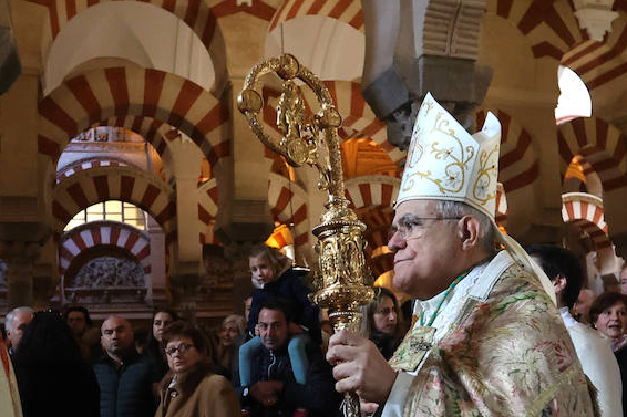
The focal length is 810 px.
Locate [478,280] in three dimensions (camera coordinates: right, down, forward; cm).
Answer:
(36, 16, 178)

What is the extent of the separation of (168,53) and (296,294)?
818 cm

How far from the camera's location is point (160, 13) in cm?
1116

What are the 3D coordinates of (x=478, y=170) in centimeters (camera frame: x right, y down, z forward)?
(37, -8, 186)

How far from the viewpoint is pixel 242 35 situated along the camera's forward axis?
802cm

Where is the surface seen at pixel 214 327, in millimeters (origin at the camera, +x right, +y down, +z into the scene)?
(-1866, 2257, 15062)

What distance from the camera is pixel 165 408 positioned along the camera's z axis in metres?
3.71

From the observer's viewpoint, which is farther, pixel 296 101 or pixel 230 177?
pixel 230 177

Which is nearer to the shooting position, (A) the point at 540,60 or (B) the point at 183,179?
(A) the point at 540,60

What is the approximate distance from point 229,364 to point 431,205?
185 inches

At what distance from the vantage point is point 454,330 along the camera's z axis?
1716 millimetres

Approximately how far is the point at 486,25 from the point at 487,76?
13.8 ft

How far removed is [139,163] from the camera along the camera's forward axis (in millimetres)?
23893

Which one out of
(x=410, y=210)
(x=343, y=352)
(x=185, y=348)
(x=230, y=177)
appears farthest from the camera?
(x=230, y=177)

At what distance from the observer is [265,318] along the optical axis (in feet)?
12.5

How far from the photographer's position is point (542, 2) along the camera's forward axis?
31.6ft

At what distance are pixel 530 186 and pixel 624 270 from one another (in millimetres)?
4277

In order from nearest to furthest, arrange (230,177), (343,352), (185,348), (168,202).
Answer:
1. (343,352)
2. (185,348)
3. (230,177)
4. (168,202)

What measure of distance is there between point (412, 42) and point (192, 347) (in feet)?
8.02

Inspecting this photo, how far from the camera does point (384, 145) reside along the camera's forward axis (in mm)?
17948

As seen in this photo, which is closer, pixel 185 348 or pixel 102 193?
pixel 185 348

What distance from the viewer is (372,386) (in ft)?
5.02

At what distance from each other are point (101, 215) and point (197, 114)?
14.4 m
